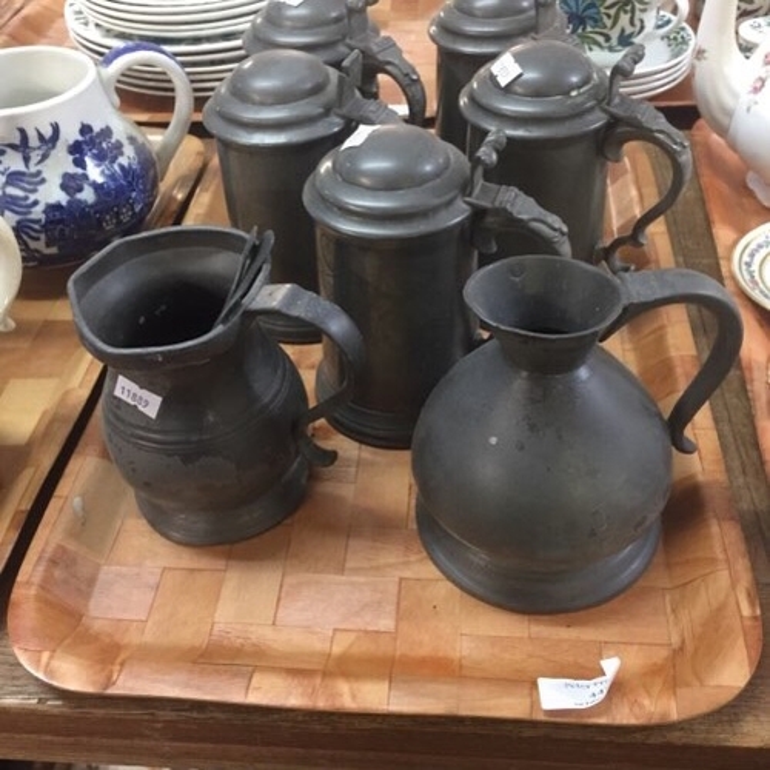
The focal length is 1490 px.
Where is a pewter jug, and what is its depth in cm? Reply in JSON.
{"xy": [555, 435], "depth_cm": 70.6}
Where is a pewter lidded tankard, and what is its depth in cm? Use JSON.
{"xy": [405, 262], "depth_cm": 78.8}
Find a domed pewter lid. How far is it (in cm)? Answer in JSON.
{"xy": [390, 184], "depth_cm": 76.8}
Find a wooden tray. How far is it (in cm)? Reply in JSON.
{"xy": [384, 587], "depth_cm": 78.3}
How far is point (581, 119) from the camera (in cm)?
85.4
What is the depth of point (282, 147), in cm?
86.9
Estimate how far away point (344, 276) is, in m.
0.808
